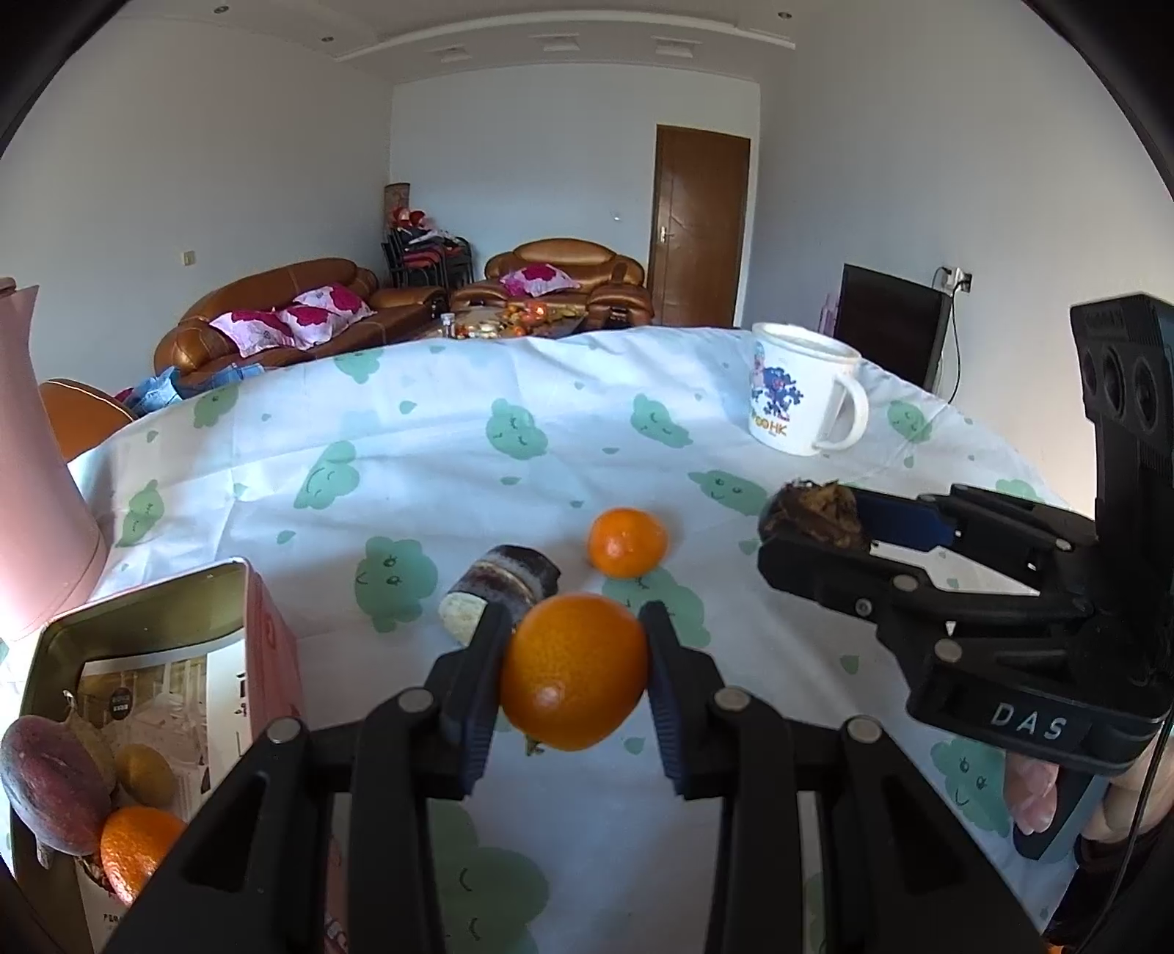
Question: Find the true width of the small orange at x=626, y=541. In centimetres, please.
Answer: About 4.1 centimetres, judging by the image.

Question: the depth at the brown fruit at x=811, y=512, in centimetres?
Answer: 13.1 centimetres.

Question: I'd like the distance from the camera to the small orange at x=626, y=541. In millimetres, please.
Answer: Maybe 210 millimetres.

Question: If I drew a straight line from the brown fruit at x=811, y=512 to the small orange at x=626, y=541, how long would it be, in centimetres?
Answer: They're about 9.5 centimetres apart.

